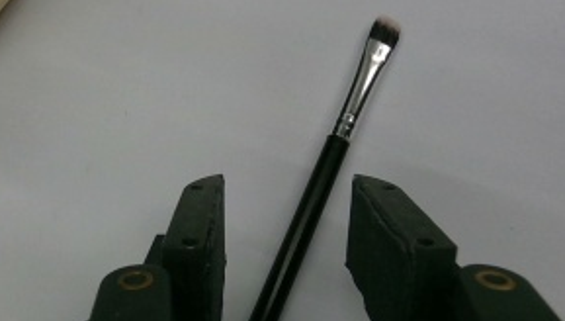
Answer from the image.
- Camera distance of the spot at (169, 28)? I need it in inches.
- about 6.1 in
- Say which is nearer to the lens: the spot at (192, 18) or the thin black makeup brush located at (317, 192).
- the thin black makeup brush located at (317, 192)
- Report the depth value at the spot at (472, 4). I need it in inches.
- about 6.4 in
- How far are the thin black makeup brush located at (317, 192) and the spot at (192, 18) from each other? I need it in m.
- about 0.081 m
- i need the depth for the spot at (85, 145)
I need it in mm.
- about 136 mm
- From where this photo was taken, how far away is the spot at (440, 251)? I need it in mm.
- about 73 mm
